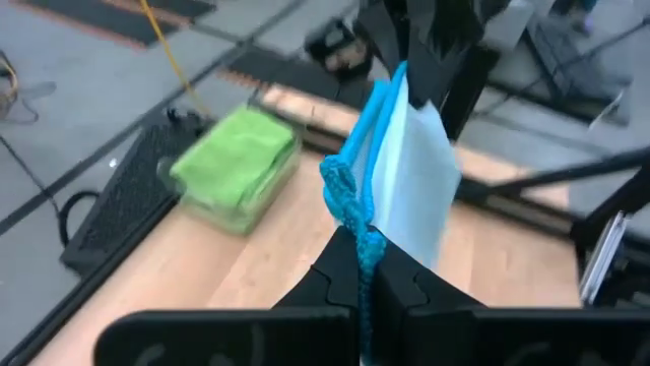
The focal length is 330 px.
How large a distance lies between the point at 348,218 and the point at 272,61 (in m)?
2.74

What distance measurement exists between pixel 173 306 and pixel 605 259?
0.72 meters

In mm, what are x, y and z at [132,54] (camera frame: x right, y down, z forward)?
(-1481, -1000, 2469)

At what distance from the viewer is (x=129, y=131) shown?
195.5 cm

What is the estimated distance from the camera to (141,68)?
7.787 ft

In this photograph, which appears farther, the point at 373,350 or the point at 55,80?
the point at 55,80

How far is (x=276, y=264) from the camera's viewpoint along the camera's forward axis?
0.55 metres

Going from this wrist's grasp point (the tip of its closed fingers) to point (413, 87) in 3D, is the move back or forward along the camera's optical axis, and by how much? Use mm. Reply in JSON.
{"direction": "forward", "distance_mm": 85}

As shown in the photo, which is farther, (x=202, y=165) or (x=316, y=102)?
(x=316, y=102)

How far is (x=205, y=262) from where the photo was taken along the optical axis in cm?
53.9

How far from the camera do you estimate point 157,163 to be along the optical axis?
1.04 meters

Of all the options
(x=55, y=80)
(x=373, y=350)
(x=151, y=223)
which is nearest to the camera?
(x=373, y=350)

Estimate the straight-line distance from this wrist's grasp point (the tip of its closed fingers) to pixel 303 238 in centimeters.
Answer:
48.6

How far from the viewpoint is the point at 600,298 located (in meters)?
0.57

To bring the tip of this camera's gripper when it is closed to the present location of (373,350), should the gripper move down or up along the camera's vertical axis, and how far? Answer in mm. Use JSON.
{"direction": "down", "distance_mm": 23}

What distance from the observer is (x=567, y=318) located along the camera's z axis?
0.04 m

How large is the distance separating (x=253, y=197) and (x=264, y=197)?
2.9 cm

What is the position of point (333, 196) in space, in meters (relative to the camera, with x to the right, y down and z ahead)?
(0.002, 0.003, 0.105)

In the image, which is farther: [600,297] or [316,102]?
[316,102]

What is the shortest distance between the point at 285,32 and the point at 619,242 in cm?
293.5

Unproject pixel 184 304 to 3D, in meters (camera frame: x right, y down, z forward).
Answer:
(-0.216, 0.178, 0.492)

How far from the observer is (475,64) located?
82.3cm

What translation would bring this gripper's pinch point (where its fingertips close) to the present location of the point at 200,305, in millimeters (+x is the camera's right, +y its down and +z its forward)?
(-202, 160, 384)

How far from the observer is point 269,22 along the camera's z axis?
3029mm

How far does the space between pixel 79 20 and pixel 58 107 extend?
3.884ft

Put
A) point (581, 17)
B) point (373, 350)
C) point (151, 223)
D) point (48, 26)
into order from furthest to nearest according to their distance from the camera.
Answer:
point (48, 26)
point (581, 17)
point (151, 223)
point (373, 350)
